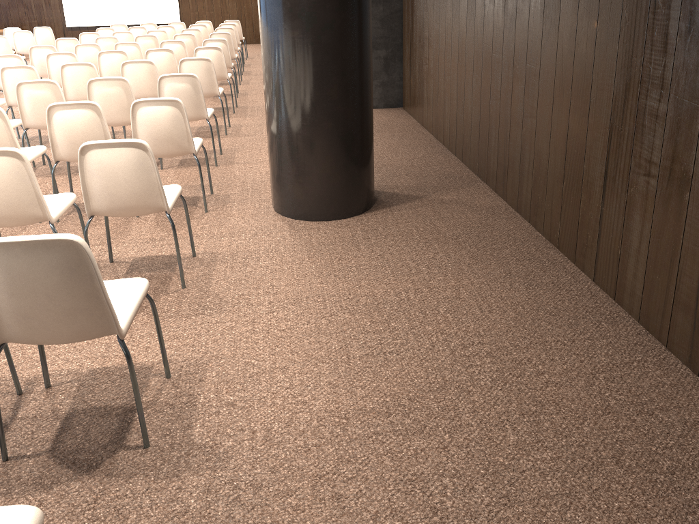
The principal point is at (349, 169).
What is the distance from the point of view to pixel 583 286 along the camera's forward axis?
328 centimetres

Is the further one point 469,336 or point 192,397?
point 469,336

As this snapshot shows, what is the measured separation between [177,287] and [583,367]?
2159 millimetres

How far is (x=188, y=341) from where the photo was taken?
2881 mm

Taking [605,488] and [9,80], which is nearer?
[605,488]

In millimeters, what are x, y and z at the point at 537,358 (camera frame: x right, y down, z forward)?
(842, 846, 2678)

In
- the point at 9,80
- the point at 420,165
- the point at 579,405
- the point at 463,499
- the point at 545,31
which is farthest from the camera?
the point at 9,80

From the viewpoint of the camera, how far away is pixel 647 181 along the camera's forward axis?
110 inches

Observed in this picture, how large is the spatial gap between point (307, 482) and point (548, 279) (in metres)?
1.89

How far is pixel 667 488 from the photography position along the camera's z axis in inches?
78.0

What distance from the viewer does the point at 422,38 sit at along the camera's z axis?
673 centimetres

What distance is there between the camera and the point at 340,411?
7.81 ft

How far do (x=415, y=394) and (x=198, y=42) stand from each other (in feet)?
31.6

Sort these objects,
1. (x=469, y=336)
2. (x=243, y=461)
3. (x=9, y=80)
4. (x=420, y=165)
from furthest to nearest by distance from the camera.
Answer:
(x=9, y=80), (x=420, y=165), (x=469, y=336), (x=243, y=461)

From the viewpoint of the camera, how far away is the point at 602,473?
80.8 inches

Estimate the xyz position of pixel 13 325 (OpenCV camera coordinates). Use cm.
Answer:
(-113, 52, 201)

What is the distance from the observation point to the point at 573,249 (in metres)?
3.54

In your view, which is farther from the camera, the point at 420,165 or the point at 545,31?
the point at 420,165

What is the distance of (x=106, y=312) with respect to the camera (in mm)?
2063

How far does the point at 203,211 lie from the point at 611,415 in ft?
10.3

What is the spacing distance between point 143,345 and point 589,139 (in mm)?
2545

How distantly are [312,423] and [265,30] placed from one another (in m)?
2.64

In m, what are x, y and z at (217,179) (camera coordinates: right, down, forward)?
(-1.17, 0.08, 5.28)
